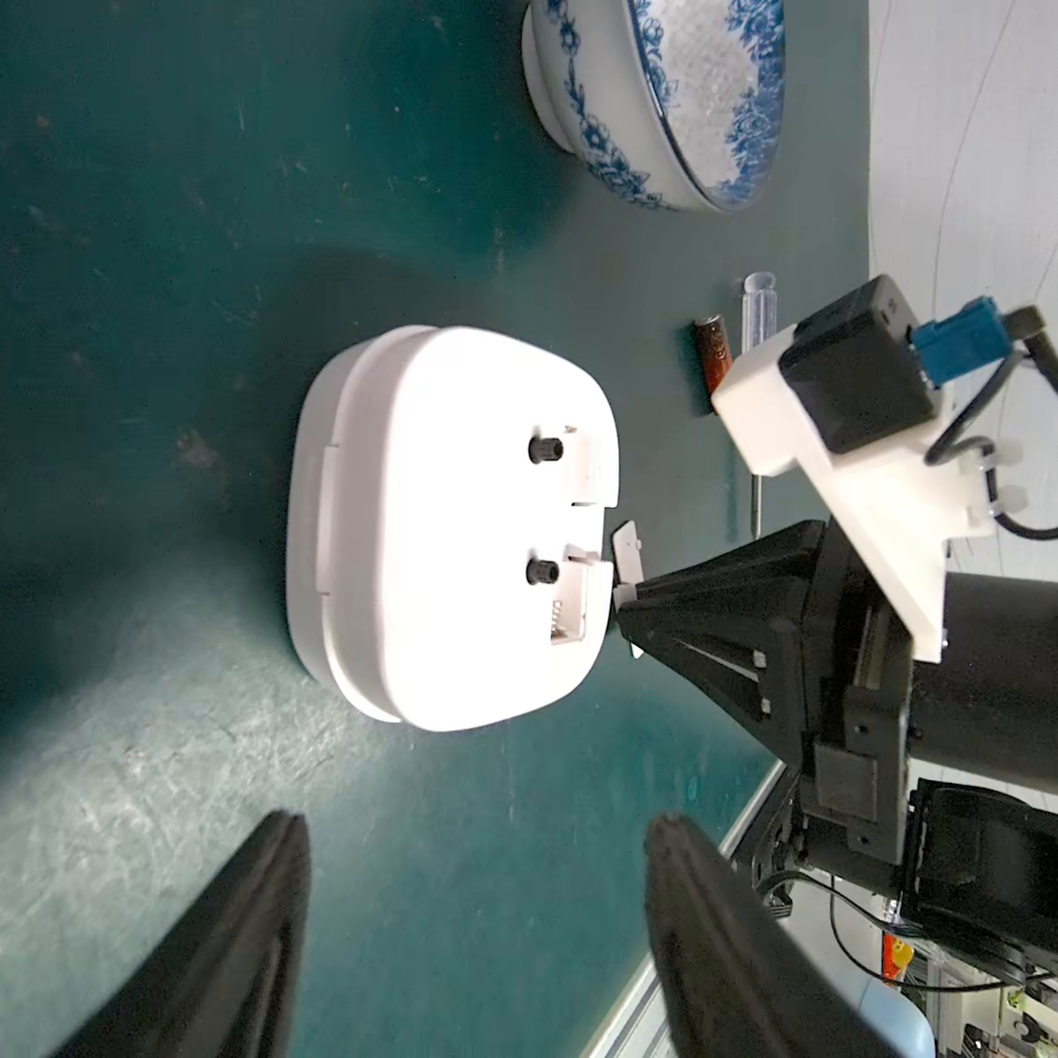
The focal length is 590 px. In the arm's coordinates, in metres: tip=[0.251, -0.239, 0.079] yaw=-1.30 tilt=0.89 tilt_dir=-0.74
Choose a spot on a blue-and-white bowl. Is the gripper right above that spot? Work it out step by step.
Blue-and-white bowl: at (613, 75)
Where the gripper would land: (274, 729)
Gap right in the image ~ 0.069 m
Gap up in the image ~ 0.152 m
Image right, in the arm's axes = (cos(yaw), sin(yaw)) = (cos(-1.30), sin(-1.30)) = (0.267, -0.964)
Image up, in the arm's axes = (-sin(yaw), cos(yaw)) = (0.964, 0.267)
Move = gap right * image right + gap up * image up = 0.069 * (0.267, -0.964) + 0.152 * (0.964, 0.267) = (0.165, -0.026) m
Target = tip + move = (0.251, -0.239) + (0.165, -0.026) = (0.416, -0.265) m
Length of the move = sqrt(0.165**2 + (-0.026)**2) = 0.167 m
Lined up (within 0.02 m)? 0.167 >= 0.02, so no
